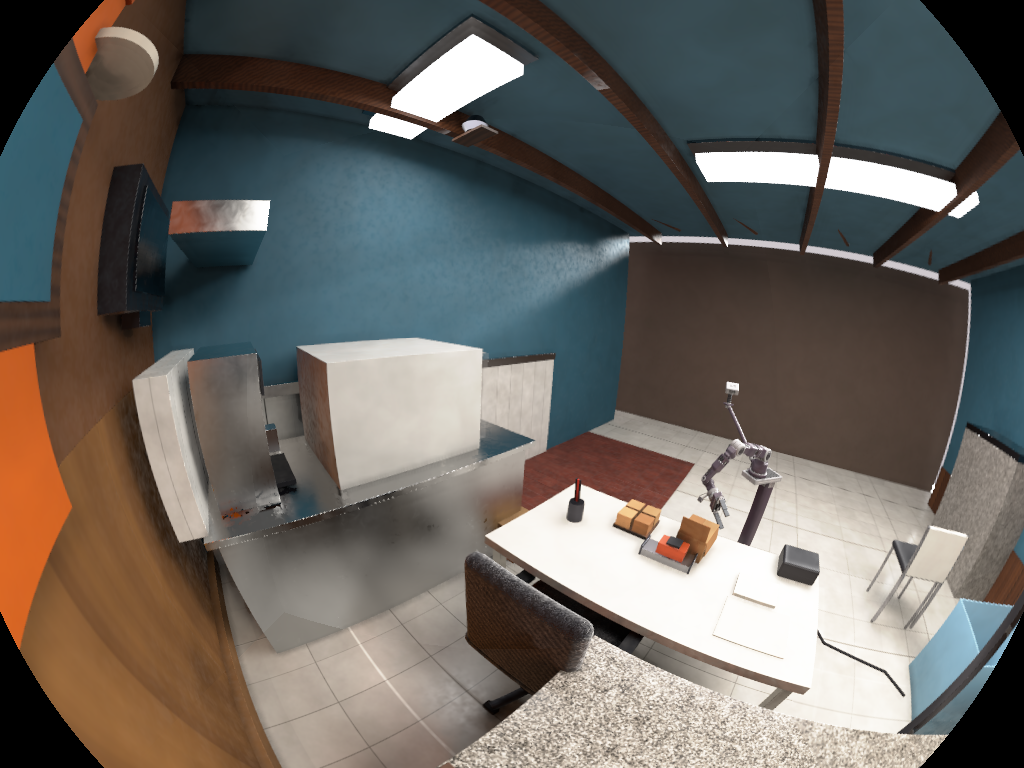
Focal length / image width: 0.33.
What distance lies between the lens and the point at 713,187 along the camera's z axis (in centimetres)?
254.4

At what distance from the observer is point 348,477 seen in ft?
5.00

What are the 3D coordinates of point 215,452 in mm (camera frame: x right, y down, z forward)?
(-1289, 298, 1047)

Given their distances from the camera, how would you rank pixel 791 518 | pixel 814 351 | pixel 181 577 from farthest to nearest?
pixel 814 351
pixel 791 518
pixel 181 577

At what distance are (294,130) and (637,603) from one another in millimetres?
3323

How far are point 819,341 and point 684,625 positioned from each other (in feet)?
16.75

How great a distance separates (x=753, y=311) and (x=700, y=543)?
4694 mm

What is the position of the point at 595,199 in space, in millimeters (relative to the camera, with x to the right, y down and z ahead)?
(894, -1975, 3171)

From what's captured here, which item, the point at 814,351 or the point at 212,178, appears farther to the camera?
the point at 814,351

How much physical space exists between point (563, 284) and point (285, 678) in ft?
14.65

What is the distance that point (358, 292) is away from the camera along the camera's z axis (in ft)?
7.32

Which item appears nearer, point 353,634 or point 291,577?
point 291,577

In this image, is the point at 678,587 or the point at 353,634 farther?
the point at 353,634

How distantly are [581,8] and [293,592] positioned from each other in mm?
3089

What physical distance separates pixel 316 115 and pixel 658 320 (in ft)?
18.70

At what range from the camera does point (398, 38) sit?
3.237 ft

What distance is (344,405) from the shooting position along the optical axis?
4.785ft

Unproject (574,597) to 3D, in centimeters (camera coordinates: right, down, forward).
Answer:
(25.6, 87.4, 117.7)

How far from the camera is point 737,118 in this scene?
134.5cm

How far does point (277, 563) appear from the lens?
3.844 ft

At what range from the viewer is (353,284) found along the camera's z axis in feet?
7.18

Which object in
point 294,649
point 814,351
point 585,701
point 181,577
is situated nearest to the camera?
point 585,701

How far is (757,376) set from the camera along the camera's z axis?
4.44 meters
